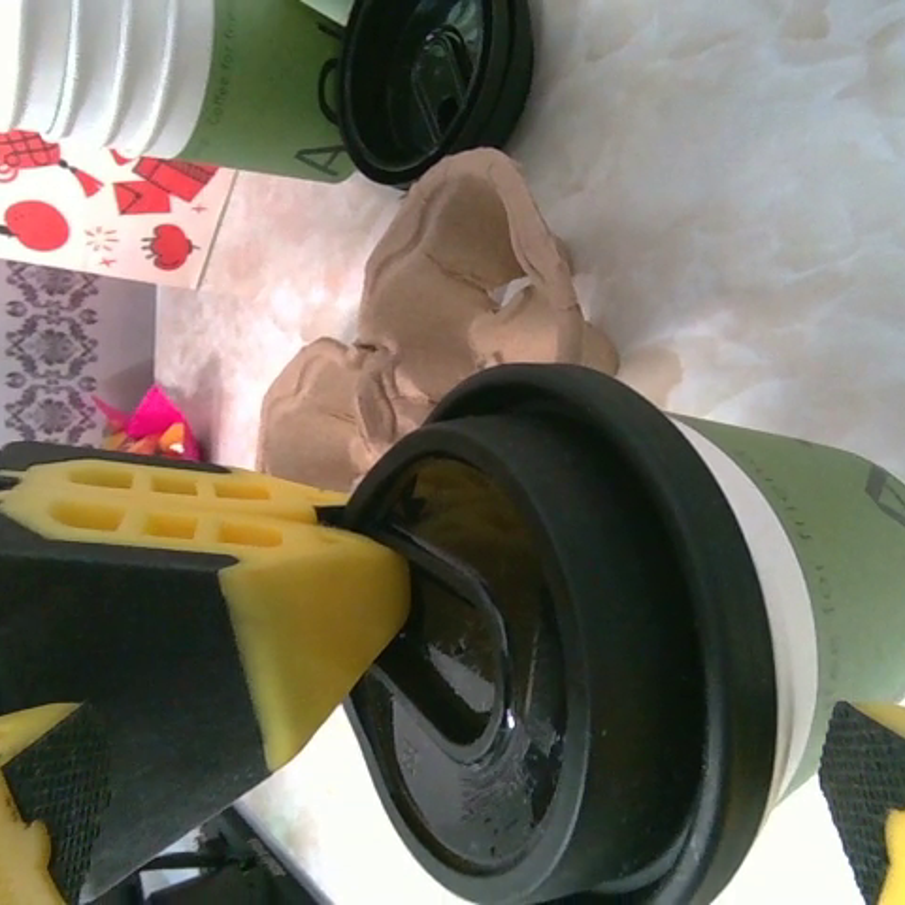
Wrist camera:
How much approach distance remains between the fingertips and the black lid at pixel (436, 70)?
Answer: 25.7 cm
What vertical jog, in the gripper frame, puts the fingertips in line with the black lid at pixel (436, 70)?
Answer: up by 8.4 cm
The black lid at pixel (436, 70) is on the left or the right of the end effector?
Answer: left
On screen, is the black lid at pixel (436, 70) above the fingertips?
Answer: yes
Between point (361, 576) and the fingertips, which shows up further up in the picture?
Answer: point (361, 576)
